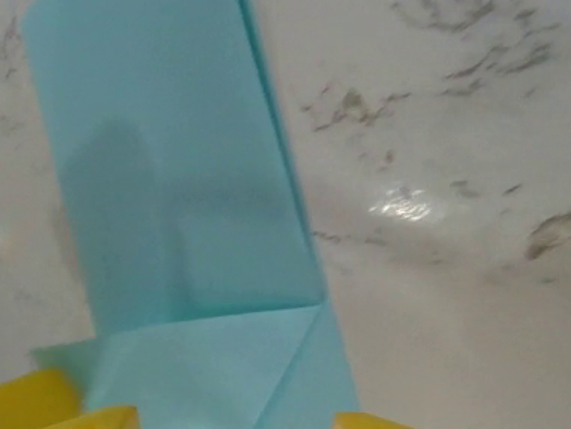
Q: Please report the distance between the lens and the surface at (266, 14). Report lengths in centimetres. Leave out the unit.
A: 12.5
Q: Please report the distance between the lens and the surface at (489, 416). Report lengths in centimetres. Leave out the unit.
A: 10.9
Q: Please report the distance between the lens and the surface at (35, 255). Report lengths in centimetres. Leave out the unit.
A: 22.0
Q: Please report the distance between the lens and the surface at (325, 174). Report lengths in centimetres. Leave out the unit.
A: 12.2
